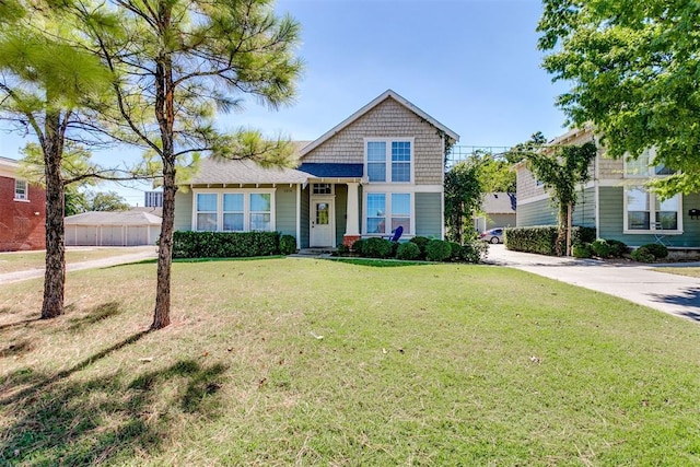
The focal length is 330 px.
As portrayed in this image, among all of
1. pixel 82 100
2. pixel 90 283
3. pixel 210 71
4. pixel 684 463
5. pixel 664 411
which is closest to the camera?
pixel 684 463

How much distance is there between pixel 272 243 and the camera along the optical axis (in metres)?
13.1

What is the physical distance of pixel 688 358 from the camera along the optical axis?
142 inches

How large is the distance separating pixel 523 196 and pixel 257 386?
2319 cm

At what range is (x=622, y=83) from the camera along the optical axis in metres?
7.52

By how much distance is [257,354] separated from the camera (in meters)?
3.65

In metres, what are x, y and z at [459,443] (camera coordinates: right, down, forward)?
(0.75, 1.43, 2.28)

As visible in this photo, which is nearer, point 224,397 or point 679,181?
point 224,397

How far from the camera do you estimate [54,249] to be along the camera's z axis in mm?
5055

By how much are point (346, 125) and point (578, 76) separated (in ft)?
30.3

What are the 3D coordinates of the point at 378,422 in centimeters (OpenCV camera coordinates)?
(22, 141, 250)

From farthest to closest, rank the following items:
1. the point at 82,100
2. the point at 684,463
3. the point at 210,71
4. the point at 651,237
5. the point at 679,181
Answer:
the point at 651,237 > the point at 679,181 > the point at 210,71 > the point at 82,100 > the point at 684,463

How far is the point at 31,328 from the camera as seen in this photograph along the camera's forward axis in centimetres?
456

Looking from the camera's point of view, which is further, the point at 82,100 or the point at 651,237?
the point at 651,237

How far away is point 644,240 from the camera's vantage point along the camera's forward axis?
49.1 feet

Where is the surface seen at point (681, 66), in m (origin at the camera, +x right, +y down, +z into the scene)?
(6.18, -3.12, 6.23)

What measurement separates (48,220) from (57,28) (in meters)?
2.75

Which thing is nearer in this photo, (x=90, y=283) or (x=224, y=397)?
(x=224, y=397)

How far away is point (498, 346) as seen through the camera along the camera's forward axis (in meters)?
3.83

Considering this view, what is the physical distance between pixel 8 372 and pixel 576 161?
18798 mm

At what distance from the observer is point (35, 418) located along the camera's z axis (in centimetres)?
257

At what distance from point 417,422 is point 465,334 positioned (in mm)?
1928

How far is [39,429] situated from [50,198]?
380cm
